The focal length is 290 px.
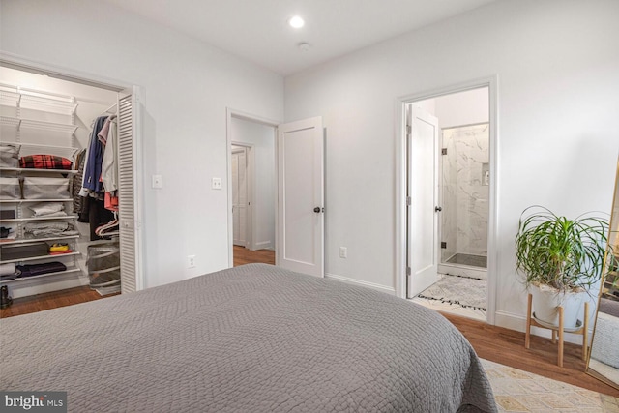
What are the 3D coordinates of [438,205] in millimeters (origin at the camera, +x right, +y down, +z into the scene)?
(1783, -13, 4055)

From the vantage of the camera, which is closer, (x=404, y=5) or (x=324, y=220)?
(x=404, y=5)

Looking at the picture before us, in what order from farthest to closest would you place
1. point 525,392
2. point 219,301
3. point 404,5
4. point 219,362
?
point 404,5
point 525,392
point 219,301
point 219,362

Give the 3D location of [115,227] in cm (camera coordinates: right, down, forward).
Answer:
(-221, 24, 334)

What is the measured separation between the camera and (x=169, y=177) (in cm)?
279

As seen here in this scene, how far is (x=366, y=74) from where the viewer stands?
10.5 feet

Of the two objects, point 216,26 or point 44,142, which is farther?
point 44,142

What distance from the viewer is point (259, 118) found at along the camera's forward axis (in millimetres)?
3666

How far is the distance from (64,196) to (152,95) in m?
1.86

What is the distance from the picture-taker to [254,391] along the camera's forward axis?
2.27 feet

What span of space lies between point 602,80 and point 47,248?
17.4ft

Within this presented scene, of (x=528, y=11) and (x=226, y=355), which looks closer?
(x=226, y=355)

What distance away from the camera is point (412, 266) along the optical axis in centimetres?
306

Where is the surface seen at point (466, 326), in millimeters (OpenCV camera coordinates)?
(1336, 1019, 2496)

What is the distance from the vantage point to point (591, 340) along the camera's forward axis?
187cm

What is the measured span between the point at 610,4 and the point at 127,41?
364 centimetres

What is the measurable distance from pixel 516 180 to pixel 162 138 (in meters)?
3.08

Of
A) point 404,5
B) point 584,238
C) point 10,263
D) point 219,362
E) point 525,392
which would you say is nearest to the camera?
point 219,362

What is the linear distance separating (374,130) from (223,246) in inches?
81.9

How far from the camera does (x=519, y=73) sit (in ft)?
7.61

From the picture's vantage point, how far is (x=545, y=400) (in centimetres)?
158

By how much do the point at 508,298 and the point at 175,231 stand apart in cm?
300

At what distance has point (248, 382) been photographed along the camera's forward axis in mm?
725
